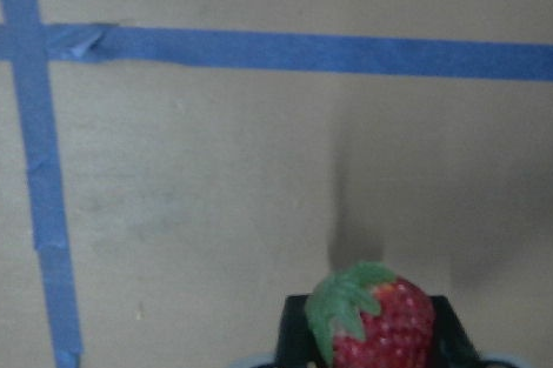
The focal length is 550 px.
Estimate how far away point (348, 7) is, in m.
0.142
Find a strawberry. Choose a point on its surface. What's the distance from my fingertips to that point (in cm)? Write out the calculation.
Where the fingertips would meet: at (366, 330), depth: about 16.0 cm
Strawberry: at (368, 316), depth: about 12.7 cm
Ahead = object depth - fingertip depth = 12.7 - 16.0 = -3.3 cm
Right of the fingertips: about -0.2 cm
Down from the fingertips: about -1.5 cm
Distance = sqrt(ahead^2 + right^2 + down^2) = sqrt((-3.3)^2 + (-0.2)^2 + (-1.5)^2) = 3.6 cm
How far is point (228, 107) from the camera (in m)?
0.152
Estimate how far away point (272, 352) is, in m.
0.176
